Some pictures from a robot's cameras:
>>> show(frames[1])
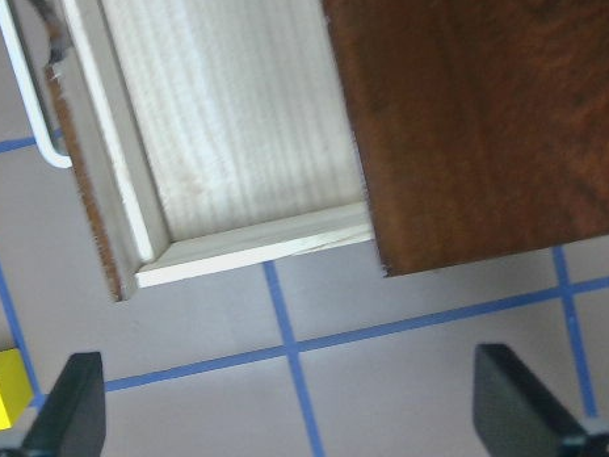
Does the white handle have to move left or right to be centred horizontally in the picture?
right
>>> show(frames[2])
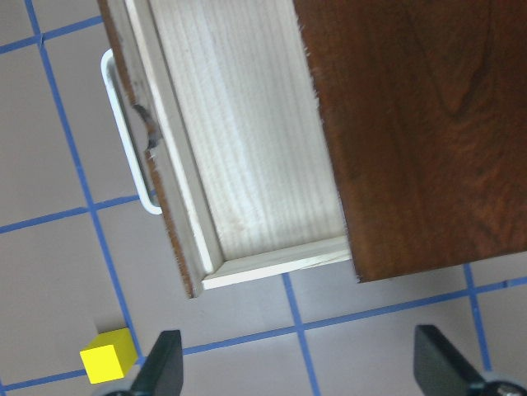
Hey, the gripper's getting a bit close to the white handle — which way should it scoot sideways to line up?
left
